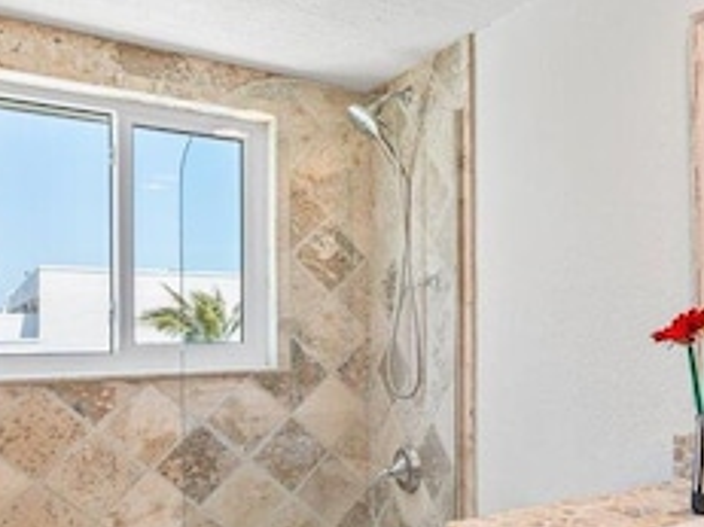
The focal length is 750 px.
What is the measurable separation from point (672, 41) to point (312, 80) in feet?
5.45

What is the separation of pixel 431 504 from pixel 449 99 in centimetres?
138

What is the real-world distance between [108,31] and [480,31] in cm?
119

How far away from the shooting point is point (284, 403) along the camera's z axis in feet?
9.39

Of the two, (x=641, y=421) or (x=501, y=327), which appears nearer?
(x=641, y=421)

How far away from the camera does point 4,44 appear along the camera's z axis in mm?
2733

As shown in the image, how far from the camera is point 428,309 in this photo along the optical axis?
2649 millimetres

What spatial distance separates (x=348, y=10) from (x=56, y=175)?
116 cm

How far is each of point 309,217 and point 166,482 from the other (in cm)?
105

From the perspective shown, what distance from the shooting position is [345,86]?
10.2 ft

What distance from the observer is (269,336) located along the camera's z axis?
2.90m

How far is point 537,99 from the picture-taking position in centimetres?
210

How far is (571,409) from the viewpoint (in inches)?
73.9

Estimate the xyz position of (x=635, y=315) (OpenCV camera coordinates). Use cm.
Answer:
(68, 12, 167)

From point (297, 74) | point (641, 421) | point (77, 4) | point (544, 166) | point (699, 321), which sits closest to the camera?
point (699, 321)

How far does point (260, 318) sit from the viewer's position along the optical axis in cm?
292

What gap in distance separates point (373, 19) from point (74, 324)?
1.40 metres

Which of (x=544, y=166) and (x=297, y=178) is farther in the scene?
(x=297, y=178)

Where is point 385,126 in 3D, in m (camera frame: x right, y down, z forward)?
(0.17, -0.50, 2.91)

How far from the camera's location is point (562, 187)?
1.97m

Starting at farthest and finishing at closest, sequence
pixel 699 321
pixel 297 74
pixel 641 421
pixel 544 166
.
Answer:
pixel 297 74, pixel 544 166, pixel 641 421, pixel 699 321

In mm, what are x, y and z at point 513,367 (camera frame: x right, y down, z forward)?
(490, 308, 2152)

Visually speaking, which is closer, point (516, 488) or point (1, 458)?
point (516, 488)
